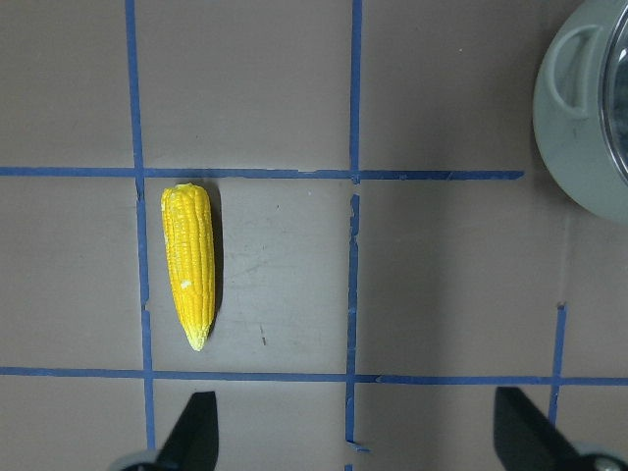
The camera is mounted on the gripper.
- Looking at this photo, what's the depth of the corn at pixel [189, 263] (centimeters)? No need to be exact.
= 48
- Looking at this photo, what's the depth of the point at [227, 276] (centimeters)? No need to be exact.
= 52
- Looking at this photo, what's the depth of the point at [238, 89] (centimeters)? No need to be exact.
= 48
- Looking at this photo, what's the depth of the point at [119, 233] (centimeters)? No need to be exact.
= 51
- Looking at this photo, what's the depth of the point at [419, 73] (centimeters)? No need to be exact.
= 48
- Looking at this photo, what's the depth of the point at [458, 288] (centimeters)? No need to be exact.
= 51
